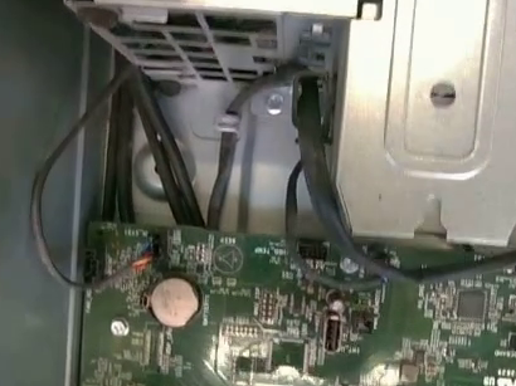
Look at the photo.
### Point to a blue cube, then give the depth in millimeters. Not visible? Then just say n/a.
n/a

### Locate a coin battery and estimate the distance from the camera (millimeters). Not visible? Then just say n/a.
[174, 299], 204 mm

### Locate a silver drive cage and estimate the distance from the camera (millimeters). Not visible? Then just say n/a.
[436, 81], 122 mm

